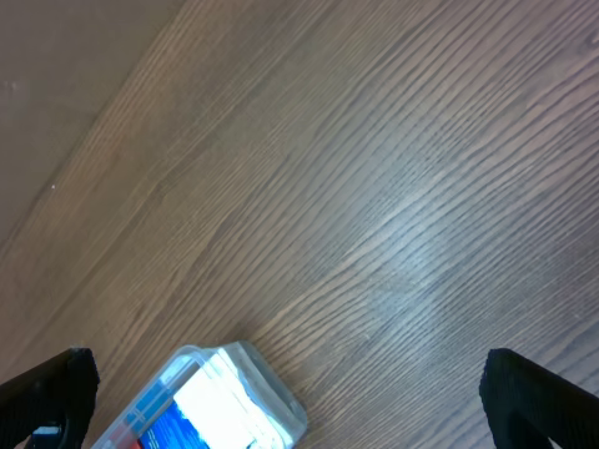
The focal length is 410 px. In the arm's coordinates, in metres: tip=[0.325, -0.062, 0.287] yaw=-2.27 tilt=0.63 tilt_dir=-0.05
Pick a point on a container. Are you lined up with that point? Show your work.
Container: pixel (216, 403)
Going straight down, the gripper lands at: (418, 280)
Error right in the picture ≈ -0.186 m
Error up in the picture ≈ -0.124 m
Picture right, in the arm's axes = (cos(yaw), sin(yaw)) = (cos(-2.27), sin(-2.27)) = (-0.644, -0.765)
Picture up, in the arm's axes = (-sin(yaw), cos(yaw)) = (0.765, -0.644)
Move = error right × picture right + error up × picture up = -0.186 × (-0.644, -0.765) + (-0.124) × (0.765, -0.644) = (0.025, 0.222) m
Goal = tip + move = (0.325, -0.062) + (0.025, 0.222) = (0.350, 0.160) m
Length of the move = √(0.025² + 0.222²) = 0.223 m
Lined up (within 0.02 m)? 0.223 ≥ 0.02, so no
